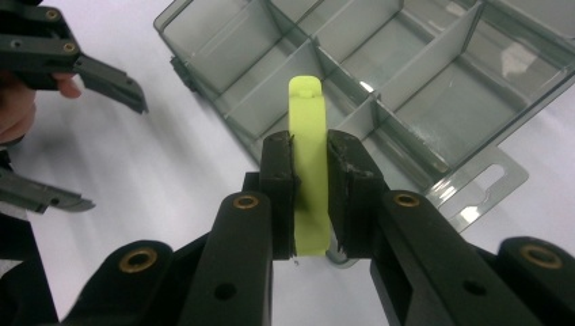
closer one? the point at <179, 220> / the point at <479, 230>
[A] the point at <479, 230> [B] the point at <179, 220>
Answer:
A
From this vantage point, how far off is the point at <389, 219>?
[A] 67 millimeters [B] 246 millimeters [C] 160 millimeters [D] 104 millimeters
Answer:
A
Tell me the distance from the viewpoint to the point at <521, 46>.
[A] 88 millimeters [B] 160 millimeters
Answer:
B
